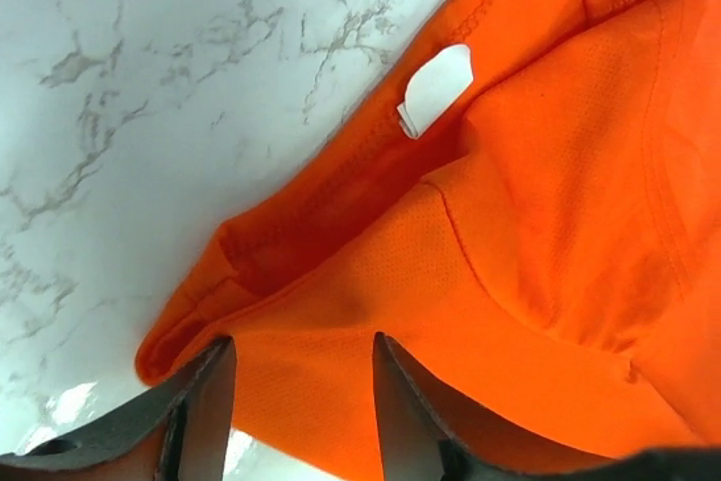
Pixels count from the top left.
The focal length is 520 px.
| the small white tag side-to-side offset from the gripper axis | 42 mm to the right |
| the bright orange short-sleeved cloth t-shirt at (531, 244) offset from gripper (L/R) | 88 mm to the right |
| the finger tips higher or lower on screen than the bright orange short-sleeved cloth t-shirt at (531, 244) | lower |
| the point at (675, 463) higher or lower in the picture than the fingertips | lower |
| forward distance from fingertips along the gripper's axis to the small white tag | 64 mm |
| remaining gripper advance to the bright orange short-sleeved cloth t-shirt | 57 mm |
